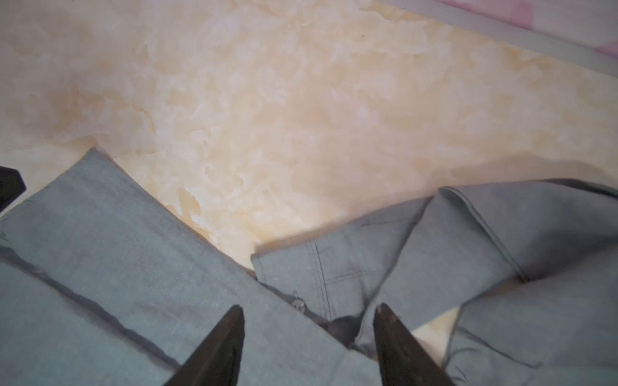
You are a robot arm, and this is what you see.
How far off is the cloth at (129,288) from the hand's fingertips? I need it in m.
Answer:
0.176
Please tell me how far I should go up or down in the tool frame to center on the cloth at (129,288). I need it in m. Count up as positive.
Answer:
-0.062
